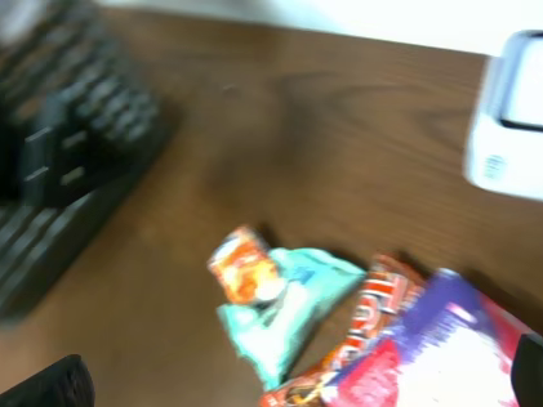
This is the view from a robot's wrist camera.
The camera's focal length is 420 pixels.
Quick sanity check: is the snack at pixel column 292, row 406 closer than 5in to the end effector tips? nope
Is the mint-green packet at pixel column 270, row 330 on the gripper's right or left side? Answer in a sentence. The mint-green packet at pixel column 270, row 330 lies to the gripper's left.
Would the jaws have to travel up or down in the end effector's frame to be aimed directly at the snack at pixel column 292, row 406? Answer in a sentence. In the gripper's frame, pointing straight at the snack at pixel column 292, row 406 requires the gripper to move down.
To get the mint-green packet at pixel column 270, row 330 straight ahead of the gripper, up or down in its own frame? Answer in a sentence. In the gripper frame, pointing straight at the mint-green packet at pixel column 270, row 330 requires the gripper to move down.
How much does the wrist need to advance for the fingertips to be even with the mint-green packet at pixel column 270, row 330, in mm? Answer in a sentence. Only counting the approach direction, the mint-green packet at pixel column 270, row 330 is forward of the fingertip plane by 208mm.
